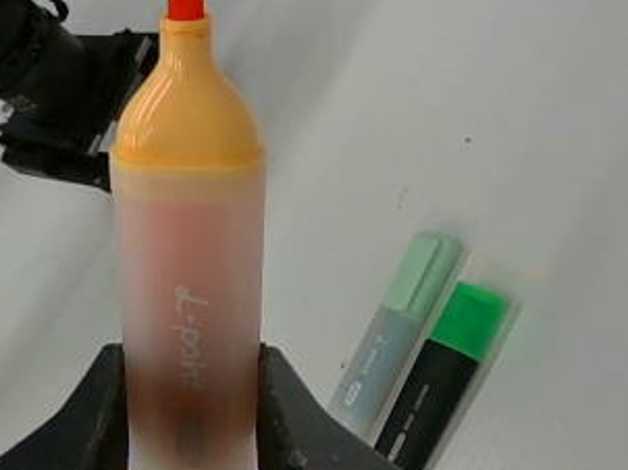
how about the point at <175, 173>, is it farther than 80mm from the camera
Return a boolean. True
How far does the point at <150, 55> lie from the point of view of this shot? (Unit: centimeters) ~48.3cm
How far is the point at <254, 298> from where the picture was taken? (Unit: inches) ~5.2in
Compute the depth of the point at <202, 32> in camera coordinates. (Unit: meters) ~0.114m
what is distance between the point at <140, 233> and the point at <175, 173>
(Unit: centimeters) ~1.2cm
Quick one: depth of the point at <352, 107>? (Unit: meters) ~0.500m
